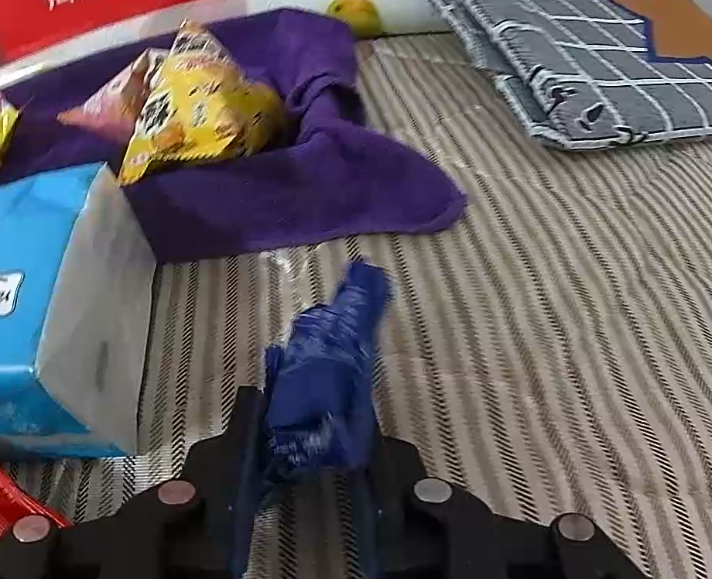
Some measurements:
(1) If you measured from the camera, how much farther would the spot at pixel [455, 272] be than the spot at pixel [278, 419]? A rough figure will do. Answer in a sentence.
Solution: The spot at pixel [455, 272] is farther from the camera than the spot at pixel [278, 419] by 3 inches.
(2) please estimate depth for the spot at pixel [203, 158]
A rough figure will do. Answer in a sentence.
Solution: Seen from the camera, the spot at pixel [203, 158] lies at a depth of 6 inches.
(3) what is distance of the spot at pixel [310, 281] to the camera
A rough figure will do. Answer in a sentence.
Solution: The spot at pixel [310, 281] lies at roughly 7 inches from the camera.
